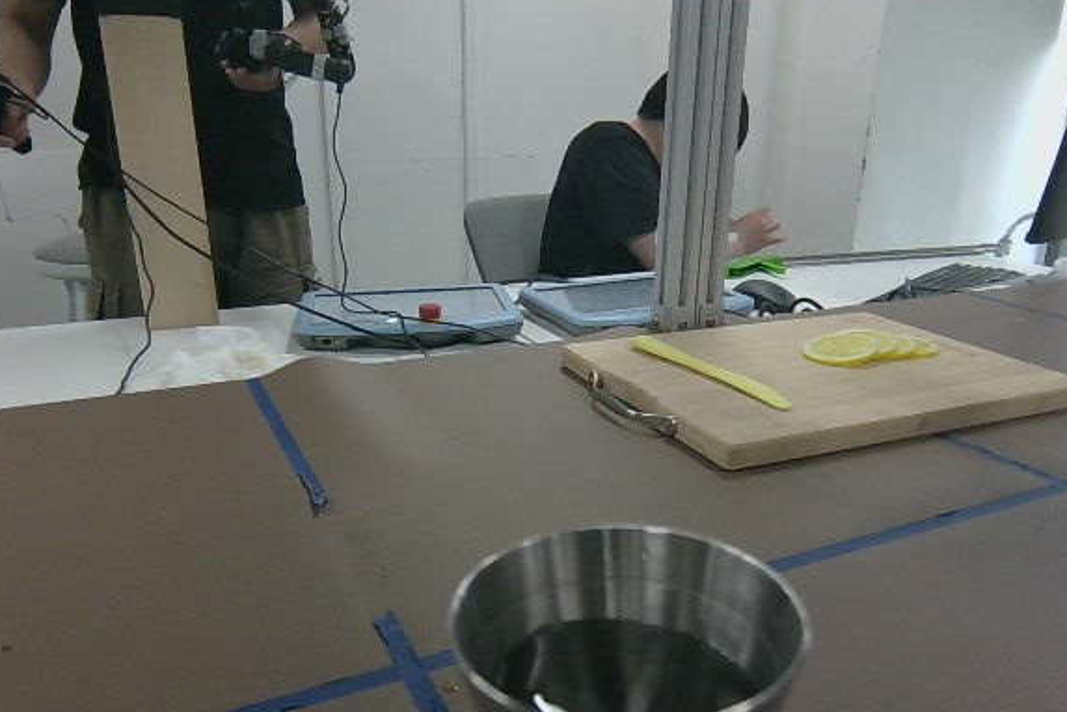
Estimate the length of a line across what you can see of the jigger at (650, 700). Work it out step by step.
True size ≈ 6.1 cm
Endpoints: (472, 700), (783, 700)
Apparent size = 783 − 472 = 311 px
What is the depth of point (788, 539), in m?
0.45
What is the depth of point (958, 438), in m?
0.58
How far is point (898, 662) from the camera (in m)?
0.35
